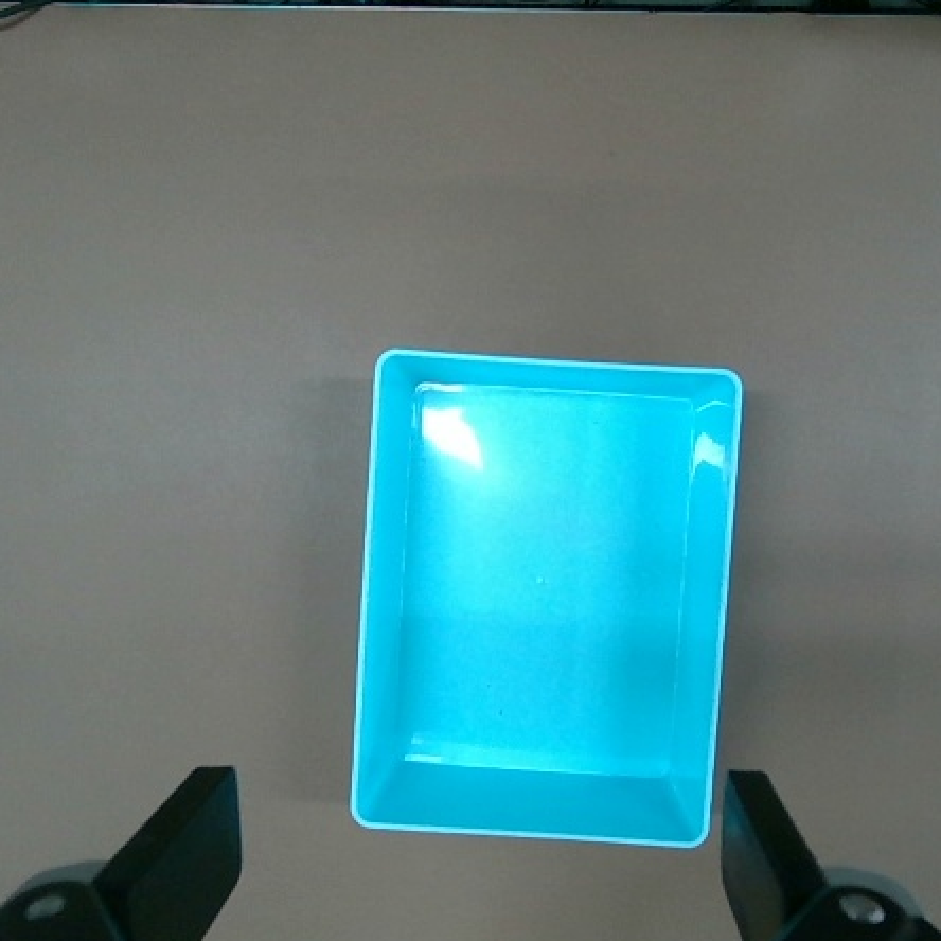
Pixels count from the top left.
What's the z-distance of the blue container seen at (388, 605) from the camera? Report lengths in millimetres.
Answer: 602 mm.
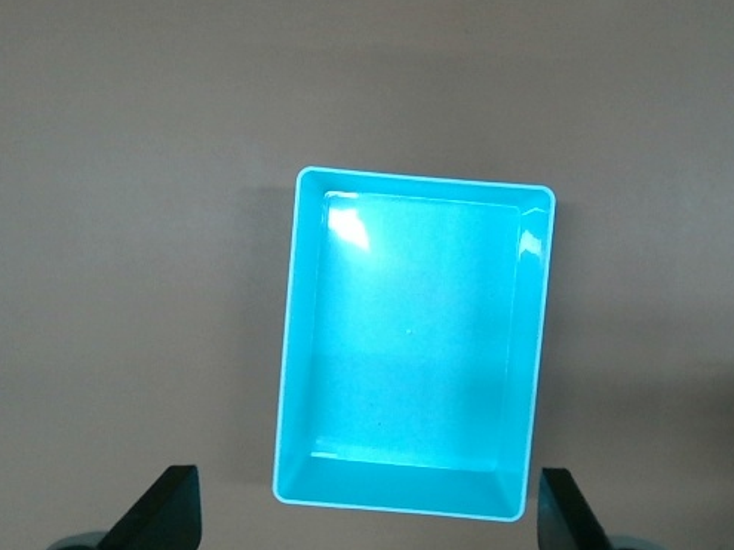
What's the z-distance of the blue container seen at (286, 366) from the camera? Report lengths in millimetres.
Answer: 551 mm.
